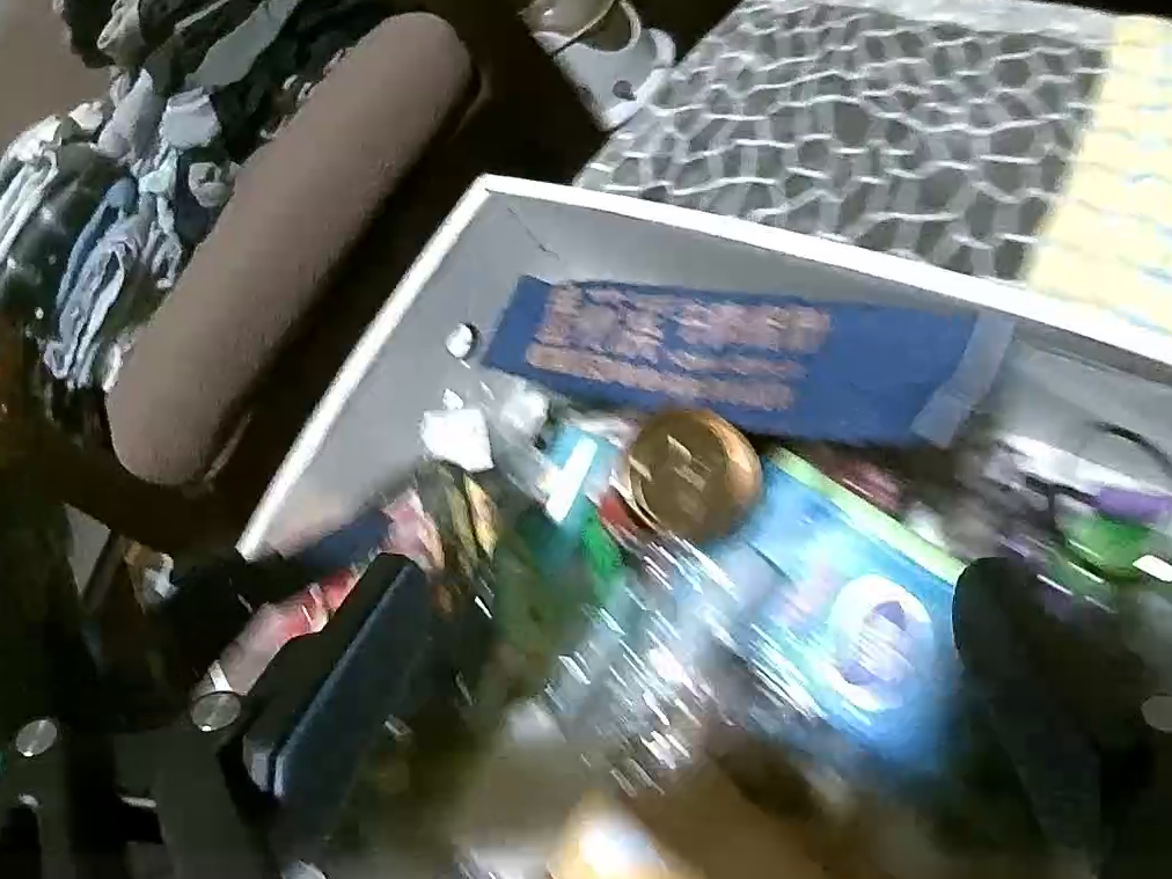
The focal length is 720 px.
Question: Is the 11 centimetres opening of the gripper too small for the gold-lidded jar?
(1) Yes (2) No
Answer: (2)

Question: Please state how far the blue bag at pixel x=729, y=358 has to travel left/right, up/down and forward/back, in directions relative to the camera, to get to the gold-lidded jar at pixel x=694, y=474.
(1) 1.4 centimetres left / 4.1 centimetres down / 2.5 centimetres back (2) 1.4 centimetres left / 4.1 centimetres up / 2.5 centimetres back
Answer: (1)

